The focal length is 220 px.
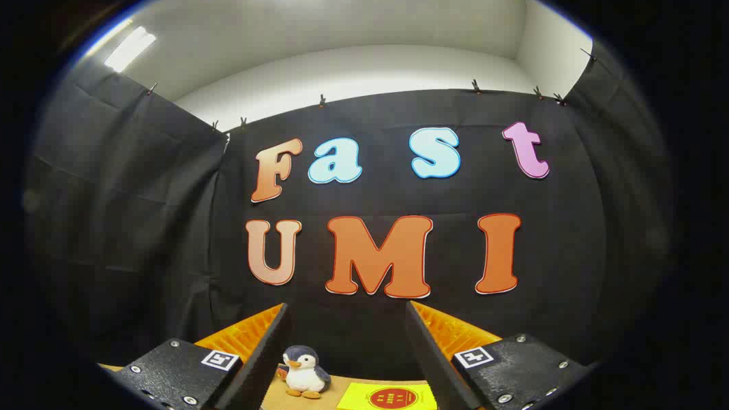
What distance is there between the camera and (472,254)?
74.1 cm

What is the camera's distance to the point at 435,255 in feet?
2.554

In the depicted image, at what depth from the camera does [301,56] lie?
179.0cm

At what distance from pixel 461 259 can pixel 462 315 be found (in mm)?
245

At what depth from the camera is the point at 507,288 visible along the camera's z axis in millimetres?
660

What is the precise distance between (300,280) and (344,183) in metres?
0.533

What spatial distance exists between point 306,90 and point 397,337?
192.9 cm

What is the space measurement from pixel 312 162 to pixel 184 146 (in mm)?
918

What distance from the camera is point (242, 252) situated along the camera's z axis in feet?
3.446

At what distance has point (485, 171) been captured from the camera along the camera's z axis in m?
0.819

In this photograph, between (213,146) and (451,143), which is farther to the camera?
(213,146)

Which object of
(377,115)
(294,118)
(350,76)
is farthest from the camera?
(350,76)

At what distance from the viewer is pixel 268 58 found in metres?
1.764

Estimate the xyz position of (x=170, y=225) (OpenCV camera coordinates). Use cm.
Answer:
(-107.6, 12.1, 89.9)

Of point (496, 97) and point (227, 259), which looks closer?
point (496, 97)

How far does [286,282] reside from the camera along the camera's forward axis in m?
0.915

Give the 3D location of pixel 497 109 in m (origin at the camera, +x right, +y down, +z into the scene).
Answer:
(0.673, -0.548, 0.878)

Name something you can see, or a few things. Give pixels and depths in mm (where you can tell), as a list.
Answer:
- plush penguin (304,370): 473 mm
- flat yellow box (389,400)
